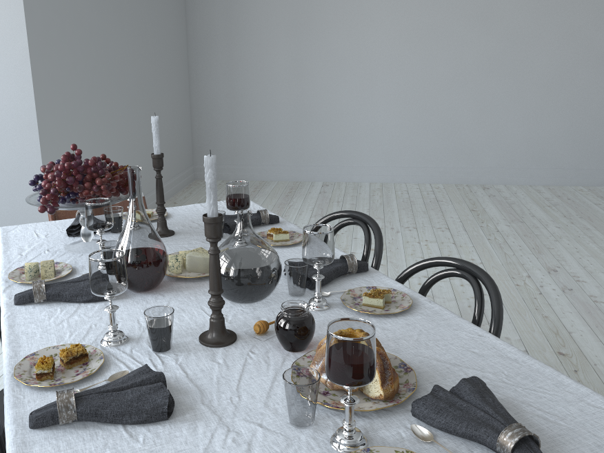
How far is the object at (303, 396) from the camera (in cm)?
108.6
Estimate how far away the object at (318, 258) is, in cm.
156.3
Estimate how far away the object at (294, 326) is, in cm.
136.4
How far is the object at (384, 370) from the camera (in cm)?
122.0
